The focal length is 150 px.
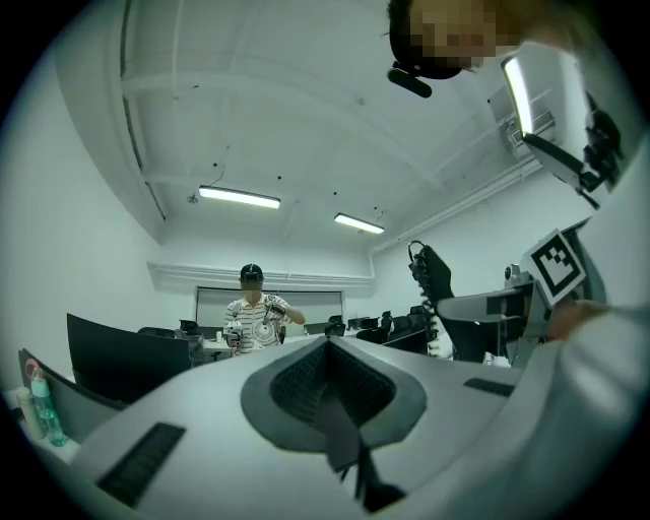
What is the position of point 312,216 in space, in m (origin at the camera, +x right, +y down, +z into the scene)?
(-0.277, -0.984, 3.300)

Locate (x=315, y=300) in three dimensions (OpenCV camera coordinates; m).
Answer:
(-0.248, 1.017, 3.927)

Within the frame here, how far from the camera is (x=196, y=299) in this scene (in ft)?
8.61

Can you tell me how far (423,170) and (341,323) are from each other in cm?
322.5

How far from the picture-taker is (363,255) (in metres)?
4.42

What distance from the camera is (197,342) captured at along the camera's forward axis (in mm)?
1615

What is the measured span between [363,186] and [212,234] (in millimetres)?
3251

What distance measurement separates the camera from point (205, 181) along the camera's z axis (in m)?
2.09

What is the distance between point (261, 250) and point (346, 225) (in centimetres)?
210.5

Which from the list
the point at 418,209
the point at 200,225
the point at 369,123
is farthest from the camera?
the point at 418,209

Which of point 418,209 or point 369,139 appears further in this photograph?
point 418,209

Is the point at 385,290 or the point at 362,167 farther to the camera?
the point at 385,290

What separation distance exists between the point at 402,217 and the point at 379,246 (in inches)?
37.65

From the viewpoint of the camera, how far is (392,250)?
3933 millimetres

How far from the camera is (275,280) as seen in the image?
317.2 centimetres

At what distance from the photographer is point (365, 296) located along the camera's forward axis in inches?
174.16

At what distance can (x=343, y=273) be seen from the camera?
396.5 cm
